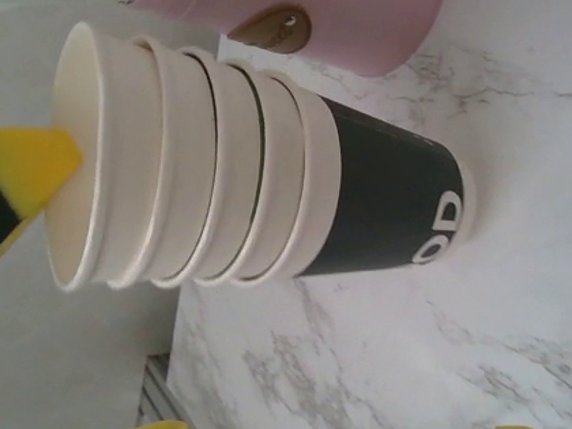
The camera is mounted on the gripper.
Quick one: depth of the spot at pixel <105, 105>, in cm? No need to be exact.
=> 16 centimetres
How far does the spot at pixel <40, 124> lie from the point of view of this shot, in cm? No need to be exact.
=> 56 centimetres
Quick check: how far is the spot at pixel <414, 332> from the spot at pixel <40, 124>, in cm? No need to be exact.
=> 43 centimetres
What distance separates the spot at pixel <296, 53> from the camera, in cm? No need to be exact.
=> 32 centimetres
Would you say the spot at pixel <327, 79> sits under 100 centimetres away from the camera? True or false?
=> true
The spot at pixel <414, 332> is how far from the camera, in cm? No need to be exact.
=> 30 centimetres
